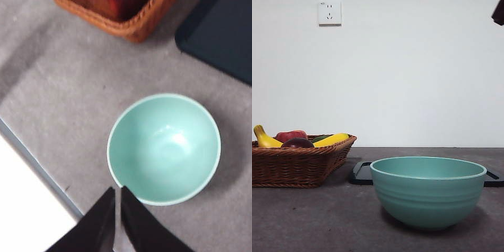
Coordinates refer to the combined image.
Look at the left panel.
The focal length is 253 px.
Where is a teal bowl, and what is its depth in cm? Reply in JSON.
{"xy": [164, 148], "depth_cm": 31.9}
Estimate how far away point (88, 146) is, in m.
0.363
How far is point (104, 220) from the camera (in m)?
0.088
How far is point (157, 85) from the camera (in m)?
0.356
